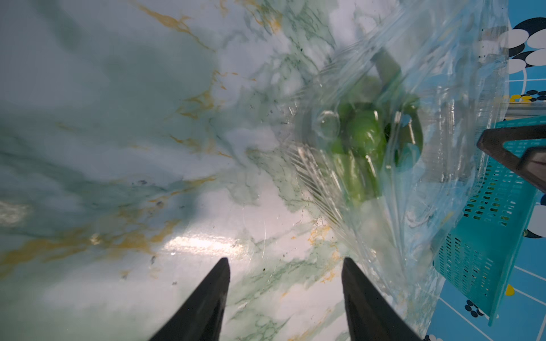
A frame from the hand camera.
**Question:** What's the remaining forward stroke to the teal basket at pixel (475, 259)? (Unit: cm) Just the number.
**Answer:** 14.0

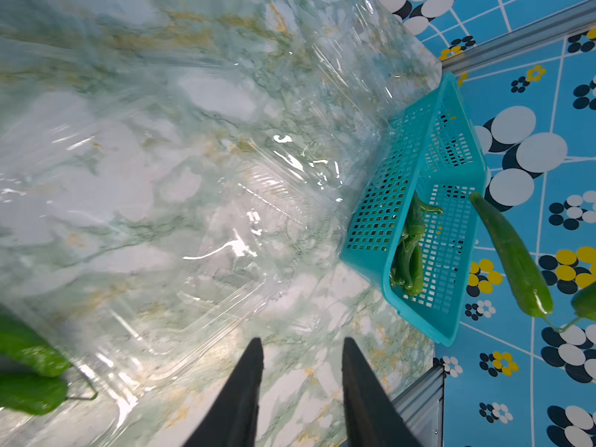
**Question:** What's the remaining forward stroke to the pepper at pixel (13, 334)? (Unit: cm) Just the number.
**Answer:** 4.6

